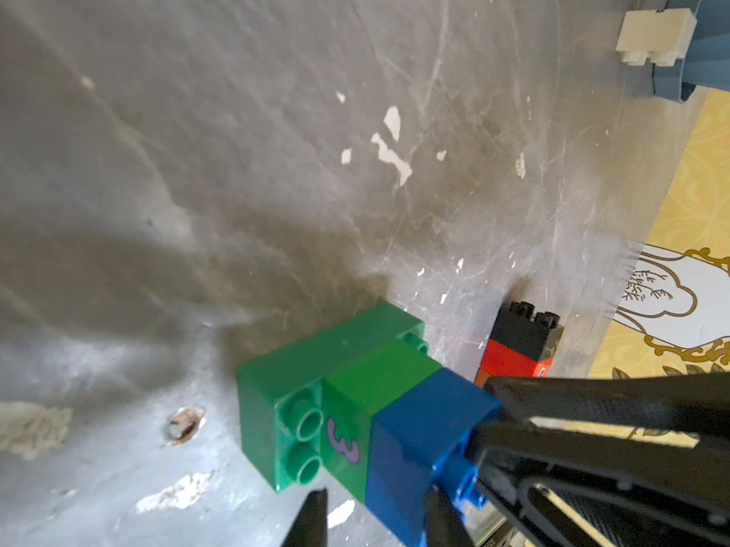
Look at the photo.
Hey, which is nearer the camera, the long green brick seen at (291,387) or the white brick seen at (654,36)?
long green brick
Camera distance of the point at (714,245) in centimeters? Roughly is fine.
58
distance camera the point at (528,534)
[centimeters] Roughly is fine.
12
how far away is the point at (198,377) from the camera in this shot
[centimeters] Roughly is fine.
10
What's the distance to the point at (713,482) from the camera position in centimeters? Roughly is fine.
9
